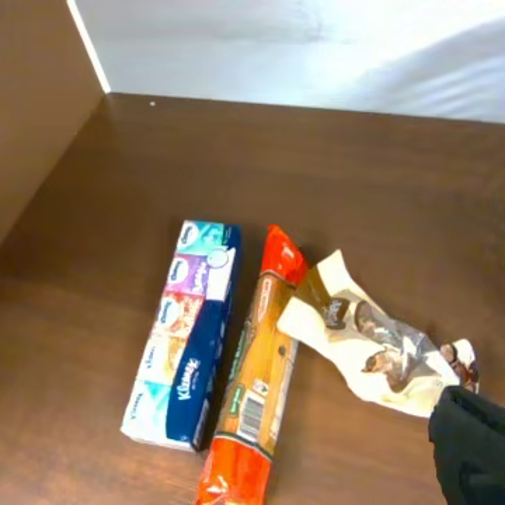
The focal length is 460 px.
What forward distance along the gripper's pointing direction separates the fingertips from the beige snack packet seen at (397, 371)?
29cm
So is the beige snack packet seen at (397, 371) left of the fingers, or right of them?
right
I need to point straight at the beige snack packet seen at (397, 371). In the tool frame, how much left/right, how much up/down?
right: 19cm; down: 24cm
